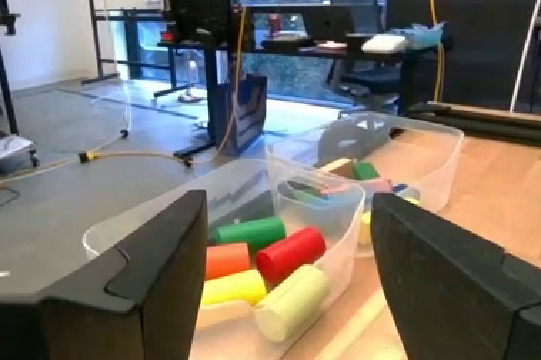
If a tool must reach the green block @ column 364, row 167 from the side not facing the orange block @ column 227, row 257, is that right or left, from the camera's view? Right.
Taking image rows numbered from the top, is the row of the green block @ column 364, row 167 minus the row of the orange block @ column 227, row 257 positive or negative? Negative.
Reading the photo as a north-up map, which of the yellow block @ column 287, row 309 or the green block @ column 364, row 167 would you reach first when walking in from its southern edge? The yellow block.
